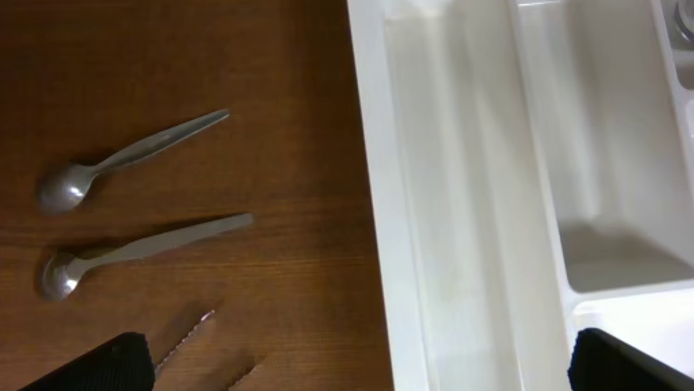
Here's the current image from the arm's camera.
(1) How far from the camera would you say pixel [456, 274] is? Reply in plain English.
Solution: The z-distance from the camera to pixel [456, 274] is 27.2cm.
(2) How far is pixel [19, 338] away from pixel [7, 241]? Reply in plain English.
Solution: Measured point to point, pixel [19, 338] and pixel [7, 241] are 6.0cm apart.
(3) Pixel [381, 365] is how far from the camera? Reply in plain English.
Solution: The camera is separated from pixel [381, 365] by 26.6cm.
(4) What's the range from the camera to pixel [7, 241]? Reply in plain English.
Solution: In camera coordinates, pixel [7, 241] has a depth of 28.1cm.
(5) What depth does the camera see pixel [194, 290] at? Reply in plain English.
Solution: The camera is separated from pixel [194, 290] by 27.4cm.
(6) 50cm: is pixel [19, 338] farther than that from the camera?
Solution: no
